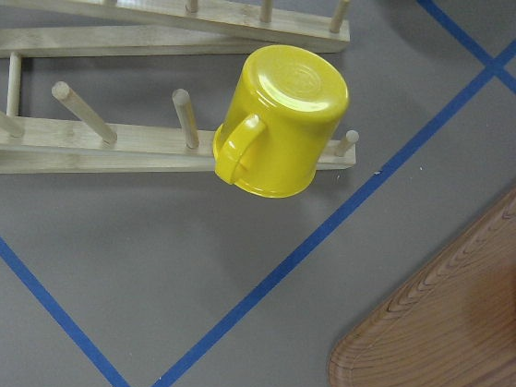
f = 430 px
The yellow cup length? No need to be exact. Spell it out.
Nine centimetres.
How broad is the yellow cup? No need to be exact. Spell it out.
Six centimetres.
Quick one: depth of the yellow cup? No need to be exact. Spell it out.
Twenty-four centimetres.
